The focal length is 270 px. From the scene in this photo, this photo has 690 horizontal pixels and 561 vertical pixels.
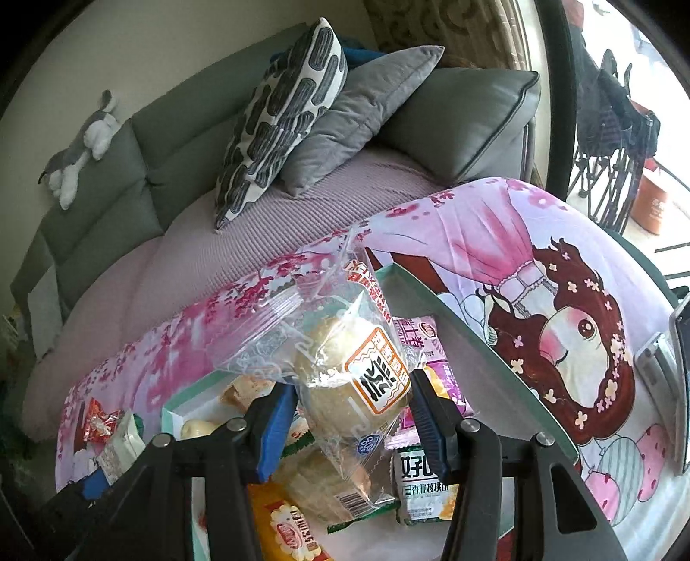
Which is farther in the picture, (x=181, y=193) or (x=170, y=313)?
(x=181, y=193)

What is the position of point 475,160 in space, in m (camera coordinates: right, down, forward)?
(0.203, -0.232, 0.348)

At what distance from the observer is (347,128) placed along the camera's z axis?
0.39 m

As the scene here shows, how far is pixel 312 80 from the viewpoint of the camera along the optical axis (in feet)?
0.94

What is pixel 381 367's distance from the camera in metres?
0.11

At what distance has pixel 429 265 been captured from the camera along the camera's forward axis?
0.27 m

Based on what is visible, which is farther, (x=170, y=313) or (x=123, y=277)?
(x=123, y=277)

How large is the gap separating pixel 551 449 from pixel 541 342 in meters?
0.16

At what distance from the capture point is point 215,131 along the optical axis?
26.35 inches

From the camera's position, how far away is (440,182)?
1.278 ft

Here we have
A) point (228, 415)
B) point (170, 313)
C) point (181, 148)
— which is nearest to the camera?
point (228, 415)

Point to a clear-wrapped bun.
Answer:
(345,380)

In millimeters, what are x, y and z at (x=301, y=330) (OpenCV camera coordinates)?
(-20, 11, 108)

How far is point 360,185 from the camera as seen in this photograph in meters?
0.42

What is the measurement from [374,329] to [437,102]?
18.05 inches

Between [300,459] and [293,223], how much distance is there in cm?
34.2

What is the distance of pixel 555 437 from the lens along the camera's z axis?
0.404 ft

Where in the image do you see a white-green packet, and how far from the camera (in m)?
(425, 483), 0.131 m

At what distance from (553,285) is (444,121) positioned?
12.78 inches
